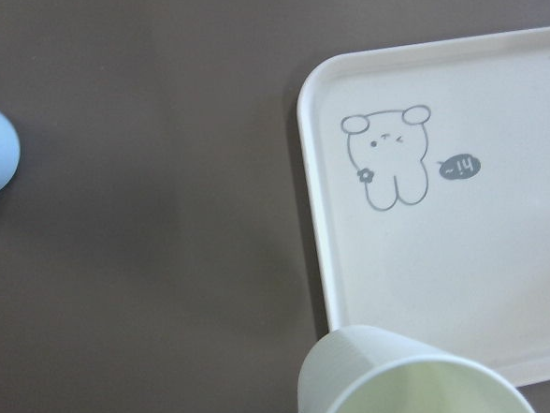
The z-distance from the camera to pixel (x=448, y=150) is 0.287 m.
The 3D distance between pixel (x=20, y=31) and pixel (x=186, y=258) comes to 0.173 m.
Judging by eye, pixel (x=186, y=258) is 0.272 m from the camera.
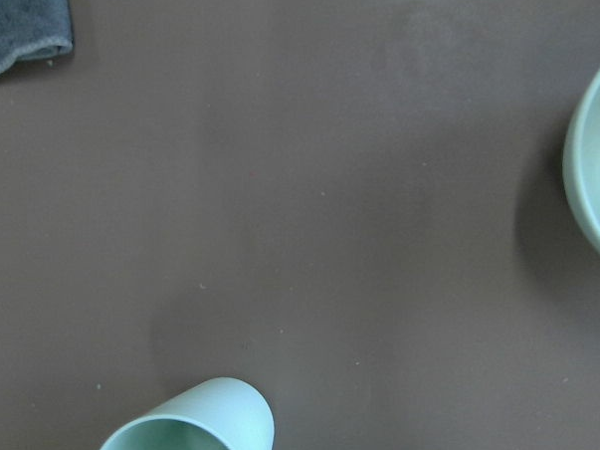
The z-distance from the camera to pixel (x=137, y=330) is 0.284 m.
The 3D distance between pixel (x=137, y=330) and pixel (x=523, y=247) comes to 0.231 m.
Judging by eye, pixel (x=596, y=179) is 0.231 m from the camera.
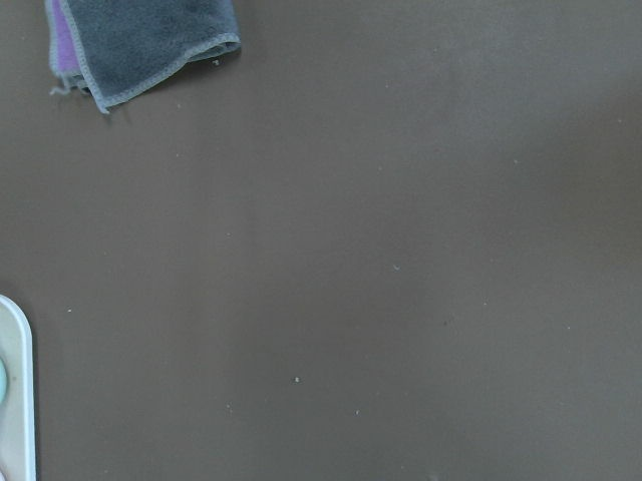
The z-distance from the camera to pixel (x=125, y=42) is 0.300 m.
The 3D distance between pixel (x=455, y=186) and pixel (x=443, y=417) comes to 0.137 m.
Judging by eye, pixel (x=200, y=256) is 0.302 m from the camera.
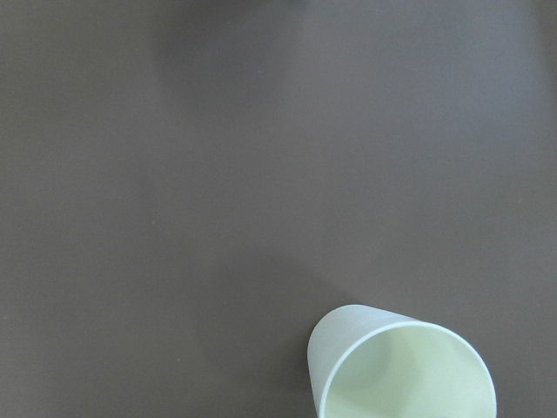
The z-distance from the camera to pixel (x=198, y=74) is 0.242 m.
The 3D distance between pixel (x=29, y=376) and pixel (x=98, y=303) comes to 0.055 m.
Judging by eye, pixel (x=423, y=44) is 0.259 m from the camera.
